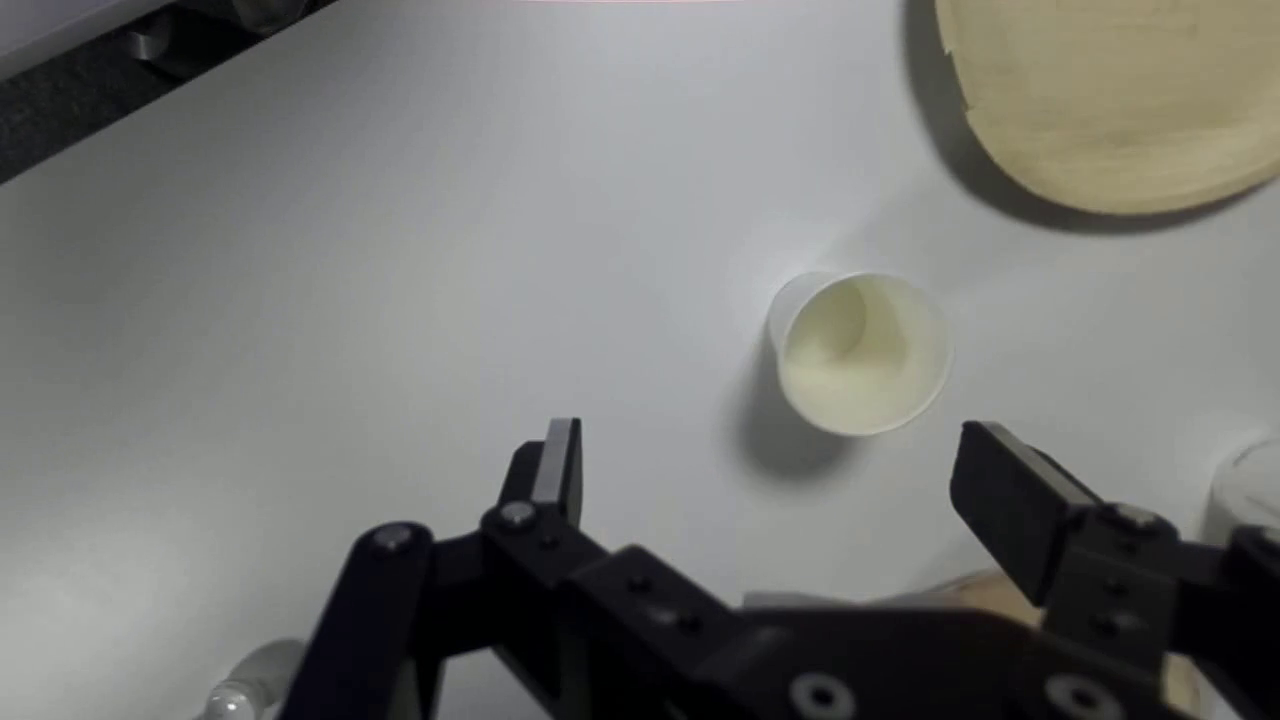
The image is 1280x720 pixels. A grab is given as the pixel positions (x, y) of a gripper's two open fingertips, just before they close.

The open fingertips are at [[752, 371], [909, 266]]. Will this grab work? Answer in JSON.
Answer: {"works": true}

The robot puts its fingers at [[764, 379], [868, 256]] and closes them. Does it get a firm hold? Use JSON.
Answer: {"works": true}

